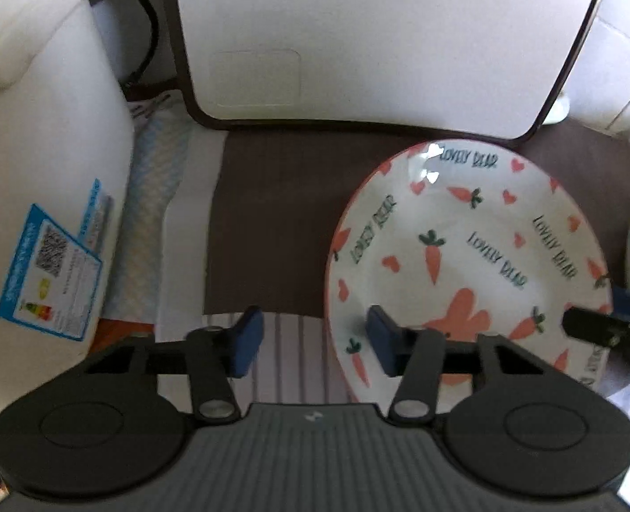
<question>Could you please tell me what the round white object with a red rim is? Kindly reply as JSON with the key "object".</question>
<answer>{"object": "plate"}</answer>
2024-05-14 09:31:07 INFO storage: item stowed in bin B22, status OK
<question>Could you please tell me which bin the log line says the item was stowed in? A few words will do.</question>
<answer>Bin B22</answer>
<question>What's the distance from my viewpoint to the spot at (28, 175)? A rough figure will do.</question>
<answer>Depth: 9 cm.</answer>
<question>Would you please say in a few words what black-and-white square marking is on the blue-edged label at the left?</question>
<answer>A QR code</answer>
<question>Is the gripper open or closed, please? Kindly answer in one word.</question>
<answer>Open</answer>
